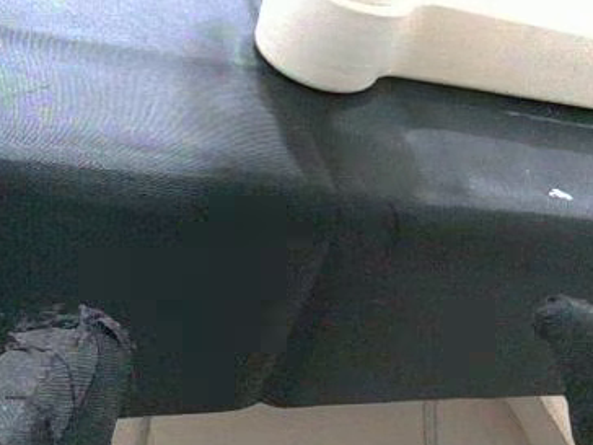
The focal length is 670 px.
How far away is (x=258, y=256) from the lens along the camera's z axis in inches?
8.57

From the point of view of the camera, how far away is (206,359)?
0.24 m

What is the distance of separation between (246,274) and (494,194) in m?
0.10

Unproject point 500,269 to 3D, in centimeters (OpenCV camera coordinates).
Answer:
(7.8, 1.8, 25.2)

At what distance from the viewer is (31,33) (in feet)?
0.76

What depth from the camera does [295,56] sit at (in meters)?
0.26

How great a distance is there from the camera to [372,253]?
23.0 centimetres

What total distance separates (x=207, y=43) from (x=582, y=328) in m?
0.20

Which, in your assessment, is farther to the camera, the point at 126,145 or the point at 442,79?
the point at 442,79

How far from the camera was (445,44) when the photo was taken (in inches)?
11.07

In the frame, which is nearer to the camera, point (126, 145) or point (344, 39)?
point (126, 145)

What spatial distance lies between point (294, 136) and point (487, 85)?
0.12 m

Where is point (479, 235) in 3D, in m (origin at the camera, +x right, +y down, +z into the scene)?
(0.066, 0.005, 0.240)

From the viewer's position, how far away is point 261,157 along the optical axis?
220 mm

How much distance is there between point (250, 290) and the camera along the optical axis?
0.737ft

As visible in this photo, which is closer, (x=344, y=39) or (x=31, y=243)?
(x=31, y=243)

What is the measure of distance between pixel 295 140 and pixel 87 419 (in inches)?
6.49

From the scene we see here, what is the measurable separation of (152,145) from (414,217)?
9.1cm

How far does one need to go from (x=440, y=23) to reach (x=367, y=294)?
11.6 centimetres

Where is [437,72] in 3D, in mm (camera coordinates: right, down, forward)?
(60, -64, 290)

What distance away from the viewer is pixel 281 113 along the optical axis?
24.2 cm
